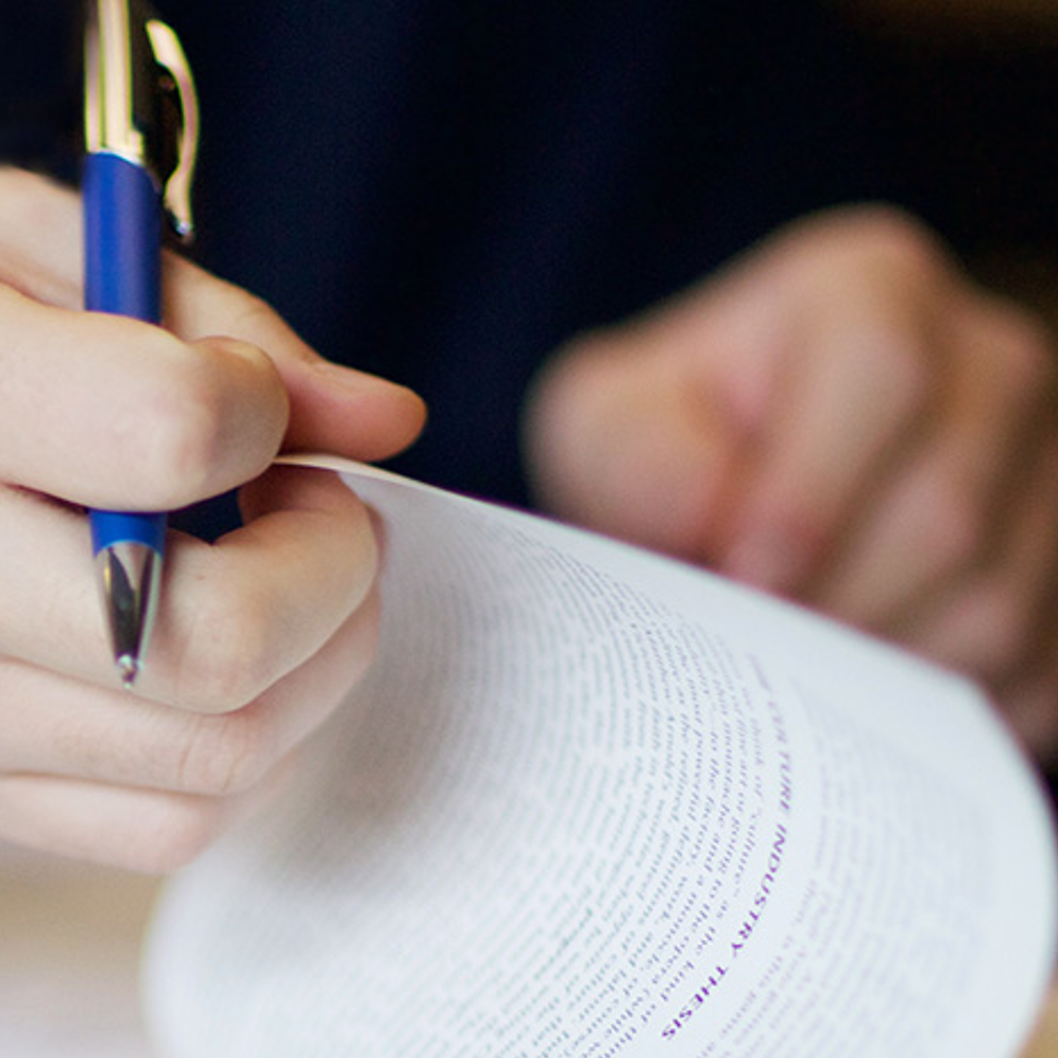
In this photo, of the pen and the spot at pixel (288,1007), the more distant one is the spot at pixel (288,1007).
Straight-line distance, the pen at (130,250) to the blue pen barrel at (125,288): 8 mm.
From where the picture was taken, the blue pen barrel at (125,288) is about 412 mm away.
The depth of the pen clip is 439 mm.
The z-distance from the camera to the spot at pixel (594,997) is 426 mm.
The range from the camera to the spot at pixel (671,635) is 445 mm.
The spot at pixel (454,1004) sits 449 mm from the camera.
